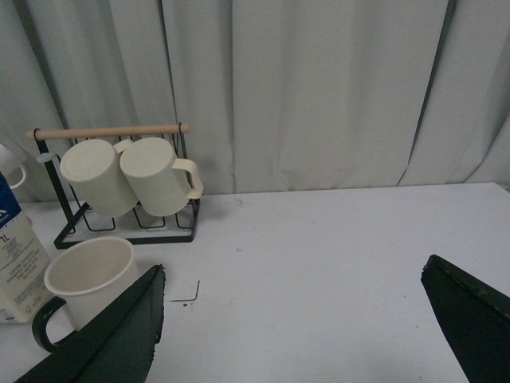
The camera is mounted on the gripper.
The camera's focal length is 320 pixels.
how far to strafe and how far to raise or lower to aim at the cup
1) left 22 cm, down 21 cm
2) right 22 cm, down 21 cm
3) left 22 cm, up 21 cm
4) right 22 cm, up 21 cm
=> 1)
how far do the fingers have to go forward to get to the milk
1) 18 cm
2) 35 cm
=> 1)
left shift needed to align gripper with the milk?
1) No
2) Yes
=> 2)
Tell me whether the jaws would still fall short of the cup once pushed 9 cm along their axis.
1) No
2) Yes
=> 2)
